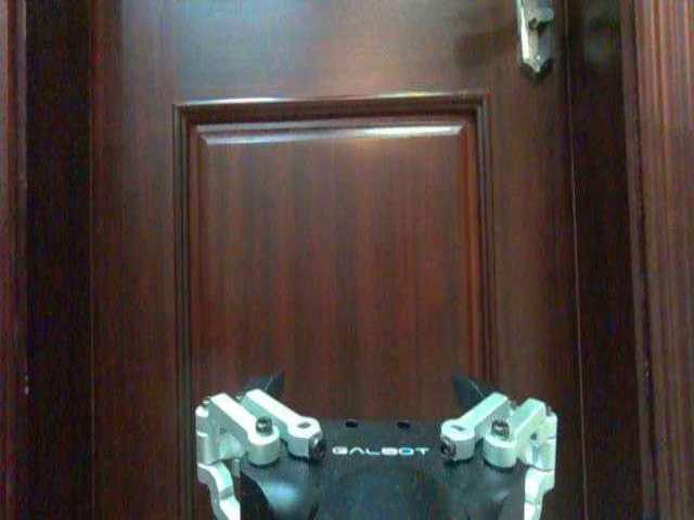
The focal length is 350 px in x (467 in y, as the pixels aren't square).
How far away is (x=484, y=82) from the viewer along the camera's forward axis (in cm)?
49.8

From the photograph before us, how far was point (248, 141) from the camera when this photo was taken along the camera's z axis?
0.491 metres

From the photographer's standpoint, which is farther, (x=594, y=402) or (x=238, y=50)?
(x=238, y=50)

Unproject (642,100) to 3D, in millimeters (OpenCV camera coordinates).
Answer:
(320, -135, 391)

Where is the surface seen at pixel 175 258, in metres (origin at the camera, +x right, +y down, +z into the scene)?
(-0.246, -0.004, 0.482)

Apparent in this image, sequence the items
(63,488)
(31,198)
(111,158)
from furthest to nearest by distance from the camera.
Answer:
1. (111,158)
2. (63,488)
3. (31,198)

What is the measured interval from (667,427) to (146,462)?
625 millimetres

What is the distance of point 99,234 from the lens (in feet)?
1.563

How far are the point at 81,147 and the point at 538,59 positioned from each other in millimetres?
626

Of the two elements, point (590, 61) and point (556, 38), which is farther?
point (556, 38)

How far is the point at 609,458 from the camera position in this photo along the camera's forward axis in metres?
0.426

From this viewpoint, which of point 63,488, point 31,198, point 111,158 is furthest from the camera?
point 111,158

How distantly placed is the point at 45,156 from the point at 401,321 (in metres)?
0.464

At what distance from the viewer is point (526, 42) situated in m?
0.492

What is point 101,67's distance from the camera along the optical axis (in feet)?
1.596

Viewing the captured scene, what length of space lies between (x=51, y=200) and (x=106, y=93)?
139mm

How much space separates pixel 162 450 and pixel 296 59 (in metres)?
0.445

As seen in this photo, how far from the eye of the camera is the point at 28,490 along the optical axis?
38.6 centimetres

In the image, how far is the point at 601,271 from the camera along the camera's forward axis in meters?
0.439

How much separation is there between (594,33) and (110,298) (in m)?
0.686

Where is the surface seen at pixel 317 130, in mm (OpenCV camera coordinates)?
(-51, -139, 494)

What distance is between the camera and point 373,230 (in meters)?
0.491

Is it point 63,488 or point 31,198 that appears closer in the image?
point 31,198
